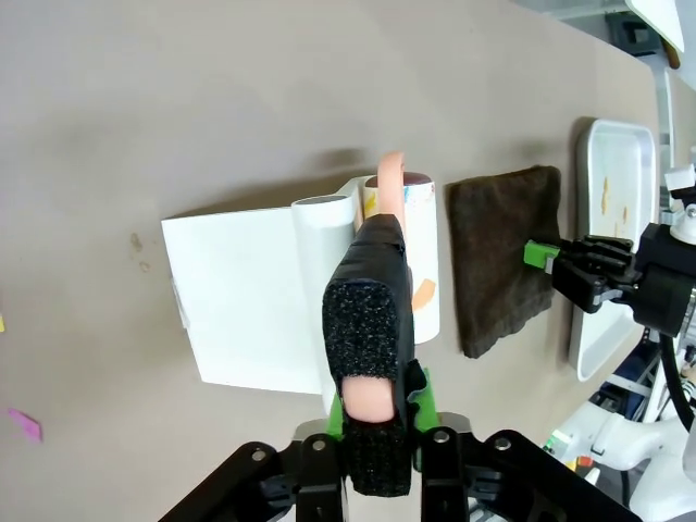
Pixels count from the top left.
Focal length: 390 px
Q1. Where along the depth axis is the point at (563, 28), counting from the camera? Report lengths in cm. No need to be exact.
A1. 36 cm

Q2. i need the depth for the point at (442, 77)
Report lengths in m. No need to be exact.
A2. 0.28 m

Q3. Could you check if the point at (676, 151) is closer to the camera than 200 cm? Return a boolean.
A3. true

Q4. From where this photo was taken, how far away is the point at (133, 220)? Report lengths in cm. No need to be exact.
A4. 19 cm

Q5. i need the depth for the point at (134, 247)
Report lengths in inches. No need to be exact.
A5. 8 in

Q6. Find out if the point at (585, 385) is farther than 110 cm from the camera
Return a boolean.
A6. false

